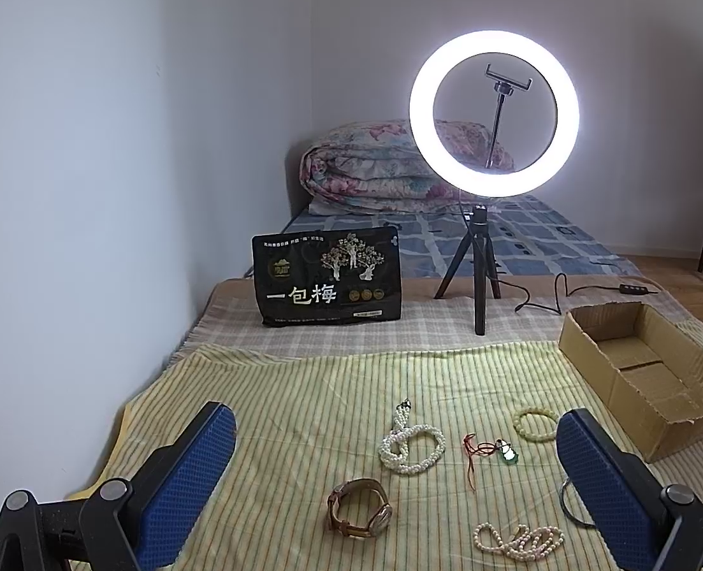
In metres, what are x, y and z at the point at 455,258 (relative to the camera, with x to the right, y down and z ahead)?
(0.180, -0.048, 0.667)

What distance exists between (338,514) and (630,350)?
1.601ft

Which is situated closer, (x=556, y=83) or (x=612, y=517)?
(x=612, y=517)

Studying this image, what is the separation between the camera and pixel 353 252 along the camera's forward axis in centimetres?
62.6

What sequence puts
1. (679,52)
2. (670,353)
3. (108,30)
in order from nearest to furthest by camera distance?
1. (108,30)
2. (670,353)
3. (679,52)

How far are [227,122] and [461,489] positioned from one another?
2.654 feet

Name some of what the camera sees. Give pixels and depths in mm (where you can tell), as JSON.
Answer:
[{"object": "watch", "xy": [360, 510], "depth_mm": 322}, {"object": "black bag", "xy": [327, 283], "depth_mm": 630}, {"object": "pearl strand", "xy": [518, 540]}, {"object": "pale yellow-green bead bracelet", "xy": [535, 425]}, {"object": "coiled white bead necklace", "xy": [411, 448]}, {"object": "lit ring light", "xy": [494, 115]}]

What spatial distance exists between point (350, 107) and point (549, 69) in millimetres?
1331

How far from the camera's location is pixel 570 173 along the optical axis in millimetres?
1689

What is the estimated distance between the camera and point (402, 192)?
1327 mm

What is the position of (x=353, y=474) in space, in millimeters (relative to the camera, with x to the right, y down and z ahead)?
(-1, 188, 361)

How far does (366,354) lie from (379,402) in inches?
4.02

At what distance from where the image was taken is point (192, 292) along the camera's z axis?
2.194 ft

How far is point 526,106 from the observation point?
1.58m

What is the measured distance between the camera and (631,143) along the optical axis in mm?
1559

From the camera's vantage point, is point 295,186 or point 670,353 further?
point 295,186

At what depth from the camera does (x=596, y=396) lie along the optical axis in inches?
16.56

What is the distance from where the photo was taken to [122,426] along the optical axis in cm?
40.3
